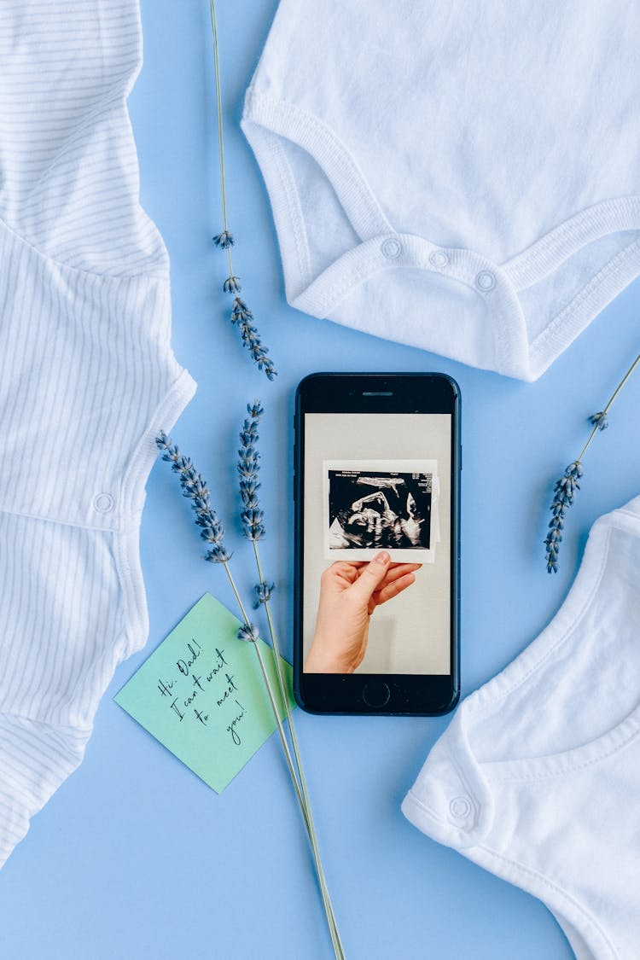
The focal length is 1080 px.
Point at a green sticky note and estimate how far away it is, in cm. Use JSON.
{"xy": [206, 693], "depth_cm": 43.8}
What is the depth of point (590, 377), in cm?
44.1
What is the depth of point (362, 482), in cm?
43.2
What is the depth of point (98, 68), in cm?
42.0
